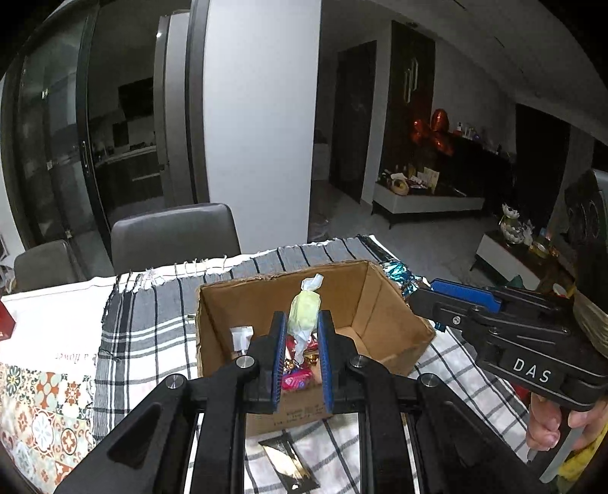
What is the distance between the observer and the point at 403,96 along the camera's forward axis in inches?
71.81

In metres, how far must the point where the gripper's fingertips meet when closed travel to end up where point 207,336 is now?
0.16

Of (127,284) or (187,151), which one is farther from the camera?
(187,151)

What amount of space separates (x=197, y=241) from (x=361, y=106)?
2.71 meters

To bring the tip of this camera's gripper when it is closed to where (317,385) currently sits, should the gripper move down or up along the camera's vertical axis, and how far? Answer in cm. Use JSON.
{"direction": "down", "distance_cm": 6.7}

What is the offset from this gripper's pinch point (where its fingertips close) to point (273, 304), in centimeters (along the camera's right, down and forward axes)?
(-3.7, 2.6, 17.3)

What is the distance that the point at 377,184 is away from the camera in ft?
7.72

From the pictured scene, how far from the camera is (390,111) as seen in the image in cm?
192.8

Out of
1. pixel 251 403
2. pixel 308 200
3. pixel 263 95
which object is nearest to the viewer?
pixel 251 403

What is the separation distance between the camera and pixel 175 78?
2.787 ft

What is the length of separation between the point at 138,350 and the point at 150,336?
1.54 inches

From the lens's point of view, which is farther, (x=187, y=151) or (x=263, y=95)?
(x=187, y=151)

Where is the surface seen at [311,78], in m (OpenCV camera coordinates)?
(0.057, -0.964, 0.976)

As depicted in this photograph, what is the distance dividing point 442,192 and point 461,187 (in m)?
0.61

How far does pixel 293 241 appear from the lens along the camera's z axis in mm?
1567

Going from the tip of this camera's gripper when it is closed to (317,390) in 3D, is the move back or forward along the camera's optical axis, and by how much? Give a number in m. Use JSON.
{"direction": "forward", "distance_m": 0.042}

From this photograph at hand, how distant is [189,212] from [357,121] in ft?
8.83

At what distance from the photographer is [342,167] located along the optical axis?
10.188 ft

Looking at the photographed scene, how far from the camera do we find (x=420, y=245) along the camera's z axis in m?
2.11

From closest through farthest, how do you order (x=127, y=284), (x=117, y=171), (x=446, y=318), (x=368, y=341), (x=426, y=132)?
(x=446, y=318) < (x=368, y=341) < (x=127, y=284) < (x=426, y=132) < (x=117, y=171)

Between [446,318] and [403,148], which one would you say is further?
[403,148]

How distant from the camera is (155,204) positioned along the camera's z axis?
251.0 centimetres

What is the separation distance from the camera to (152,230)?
1.723 ft

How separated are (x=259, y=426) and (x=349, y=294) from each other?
22.2cm

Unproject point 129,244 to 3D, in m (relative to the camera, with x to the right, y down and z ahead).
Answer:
(-0.461, -0.037, 0.504)

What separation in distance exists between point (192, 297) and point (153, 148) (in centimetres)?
295.7

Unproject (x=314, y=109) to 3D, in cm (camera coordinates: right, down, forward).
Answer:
(7.5, -81.7, 109.6)
